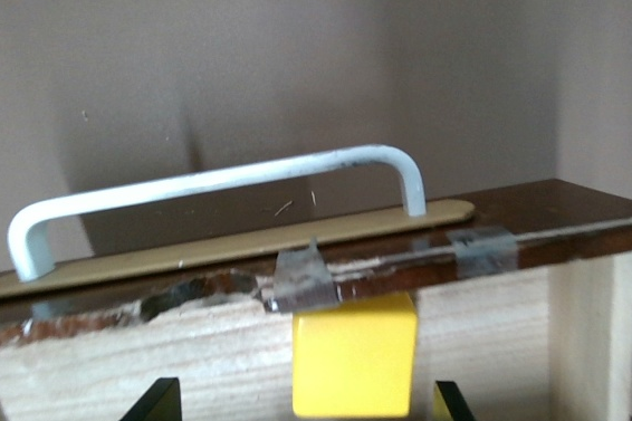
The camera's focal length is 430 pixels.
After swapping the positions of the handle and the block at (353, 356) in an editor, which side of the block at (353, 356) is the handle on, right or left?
right

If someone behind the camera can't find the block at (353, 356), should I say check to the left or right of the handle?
right

